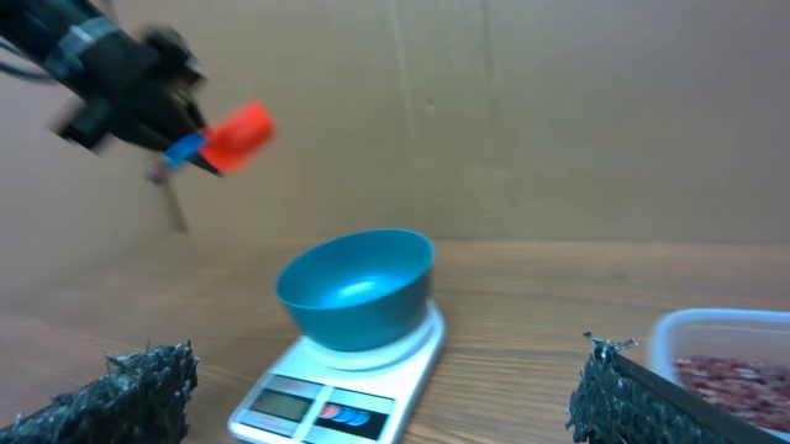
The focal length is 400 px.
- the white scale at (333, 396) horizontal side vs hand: Left.
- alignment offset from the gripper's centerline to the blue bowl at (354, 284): 4.7cm left, then 19.9cm down.
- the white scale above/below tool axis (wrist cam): 21.8cm down.
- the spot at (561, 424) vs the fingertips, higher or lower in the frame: Lower.
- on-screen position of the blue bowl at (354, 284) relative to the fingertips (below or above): Above.
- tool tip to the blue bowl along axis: 33.6cm.
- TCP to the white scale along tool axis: 18.5cm.
